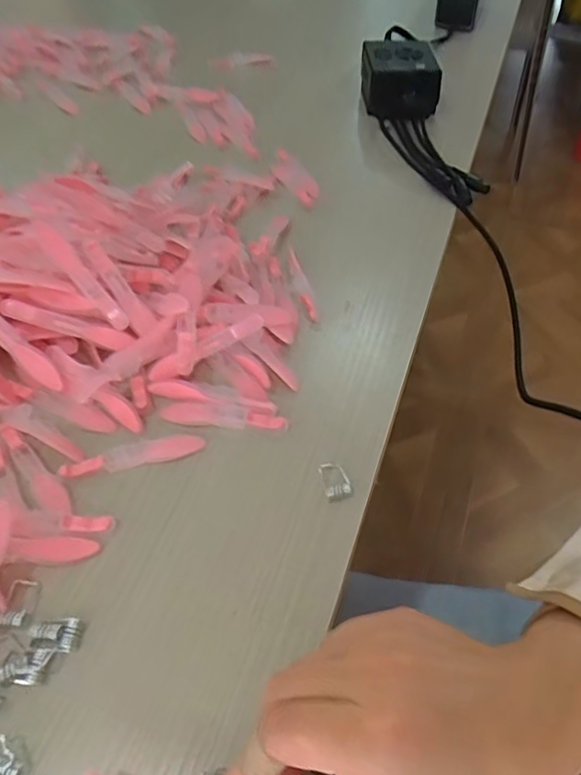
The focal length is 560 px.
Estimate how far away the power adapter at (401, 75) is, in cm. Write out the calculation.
Edges: (361, 79), (441, 79)
Physical size ≈ 9.1 cm
Apparent size = 441 - 361 = 80 px
Depth = focal length * physical size / apparent size = 560 * 9.1 / 80 = 63.7 cm
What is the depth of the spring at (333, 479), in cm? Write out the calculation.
Edges: (329, 462), (340, 500)
Physical size ≈ 2.3 cm
Apparent size = sqrt((340 - 329)^2 + (500 - 462)^2) = 40 px
Depth = focal length * physical size / apparent size = 560 * 2.3 / 40 = 32.2 cm
